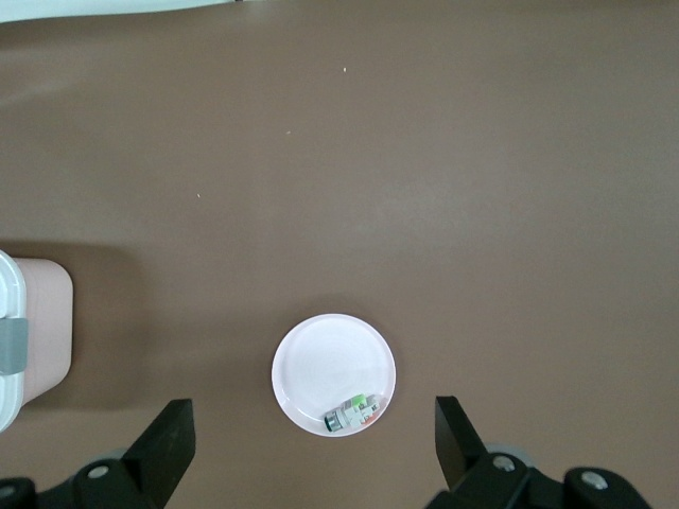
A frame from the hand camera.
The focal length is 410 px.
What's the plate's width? Roughly 18.4 cm
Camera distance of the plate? Roughly 62.3 cm
